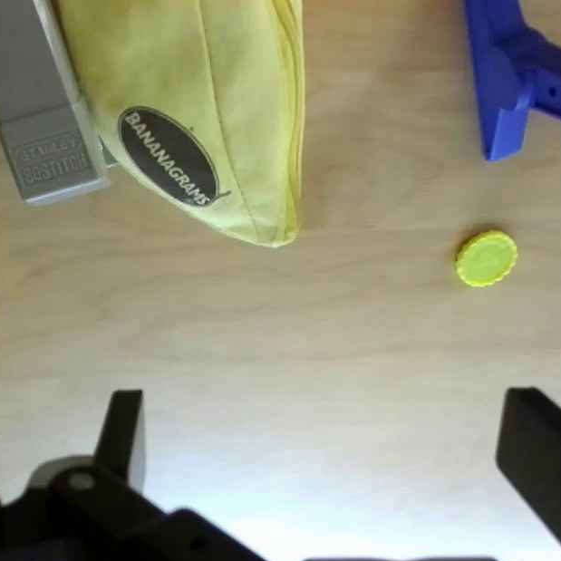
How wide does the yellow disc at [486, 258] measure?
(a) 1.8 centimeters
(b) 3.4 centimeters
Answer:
(b)
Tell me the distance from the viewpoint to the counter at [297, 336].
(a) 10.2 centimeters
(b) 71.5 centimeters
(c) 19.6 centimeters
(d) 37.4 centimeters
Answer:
(d)
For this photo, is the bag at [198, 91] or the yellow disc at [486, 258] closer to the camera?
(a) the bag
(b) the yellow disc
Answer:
(a)
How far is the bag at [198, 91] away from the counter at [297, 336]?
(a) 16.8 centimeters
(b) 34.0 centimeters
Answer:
(a)
